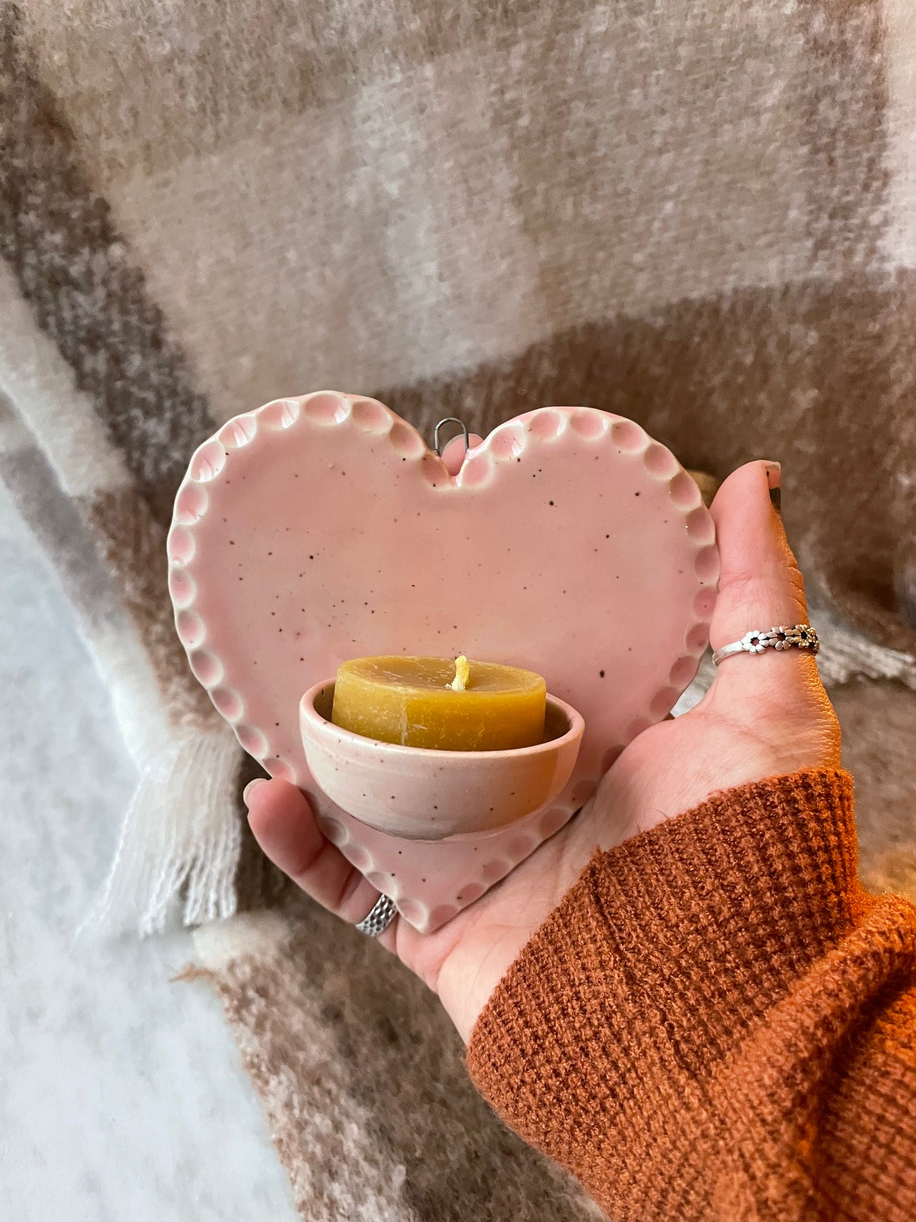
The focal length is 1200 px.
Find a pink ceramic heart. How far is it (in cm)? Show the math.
Position in the image: (437, 578)
Opposite edges: (174, 569), (711, 588)
Apparent size = √((711 − 174)² + (588 − 569)²) = 537 px
True size ≈ 10.6 cm
Depth = focal length × true size ÷ apparent size = 1200 × 10.6 ÷ 537 = 23.7 cm
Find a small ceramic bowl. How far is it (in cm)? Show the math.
Position in the image: (436, 775)
Opposite edges: (309, 768), (566, 782)
Apparent size = √((566 − 309)² + (782 − 768)²) = 257 px
True size ≈ 4.5 cm
Depth = focal length × true size ÷ apparent size = 1200 × 4.5 ÷ 257 = 21.0 cm
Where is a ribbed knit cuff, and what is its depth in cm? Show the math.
Position in the image: (665, 968)
Opposite edges: (516, 1125), (845, 773)
Apparent size = √((845 − 516)² + (1125 − 773)²) = 482 px
True size ≈ 8.9 cm
Depth = focal length × true size ÷ apparent size = 1200 × 8.9 ÷ 482 = 22.2 cm
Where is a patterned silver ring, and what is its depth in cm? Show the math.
Position in the image: (772, 640)
Opposite edges: (712, 655), (816, 633)
Apparent size = √((816 − 712)² + (655 − 633)²) = 106 px
True size ≈ 2.1 cm
Depth = focal length × true size ÷ apparent size = 1200 × 2.1 ÷ 106 = 23.8 cm
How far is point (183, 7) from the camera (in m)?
0.266
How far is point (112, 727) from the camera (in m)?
0.324
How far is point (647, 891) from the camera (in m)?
0.227
